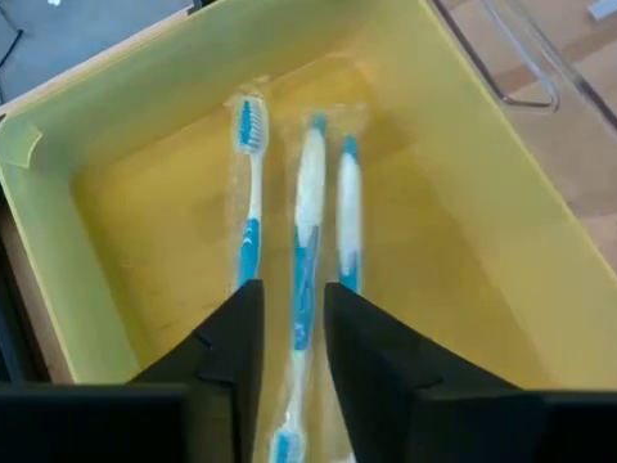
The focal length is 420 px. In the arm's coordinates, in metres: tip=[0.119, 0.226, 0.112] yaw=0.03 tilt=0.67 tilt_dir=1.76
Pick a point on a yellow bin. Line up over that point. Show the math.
Yellow bin: at (489, 270)
Spot straight below the gripper: (302, 335)
Offset right in the image ~ 0.095 m
Offset up in the image ~ 0.031 m
Image right, in the arm's axes = (cos(yaw), sin(yaw)) = (cos(0.03), sin(0.03)) = (1.000, 0.030)
Image up, in the arm's axes = (-sin(yaw), cos(yaw)) = (-0.030, 1.000)
Move = offset right * image right + offset up * image up = 0.095 * (1.000, 0.030) + 0.031 * (-0.030, 1.000) = (0.094, 0.034) m
New position = tip + move = (0.119, 0.226) + (0.094, 0.034) = (0.213, 0.260) m
Distance to move = sqrt(0.094**2 + 0.034**2) = 0.100 m
Lined up before the move (within 0.02 m)? 0.100 >= 0.02, so no
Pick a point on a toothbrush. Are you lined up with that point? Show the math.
Toothbrush: at (288, 444)
Spot straight below the gripper: (302, 335)
Offset right in the image ~ -0.007 m
Offset up in the image ~ -0.049 m
Image right, in the arm's axes = (cos(yaw), sin(yaw)) = (cos(0.03), sin(0.03)) = (1.000, 0.030)
Image up, in the arm's axes = (-sin(yaw), cos(yaw)) = (-0.030, 1.000)
Move = offset right * image right + offset up * image up = -0.007 * (1.000, 0.030) + (-0.049) * (-0.030, 1.000) = (-0.006, -0.049) m
New position = tip + move = (0.119, 0.226) + (-0.006, -0.049) = (0.113, 0.177) m
Distance to move = sqrt((-0.006)**2 + (-0.049)**2) = 0.049 m
Lined up (within 0.02 m)? 0.049 >= 0.02, so no
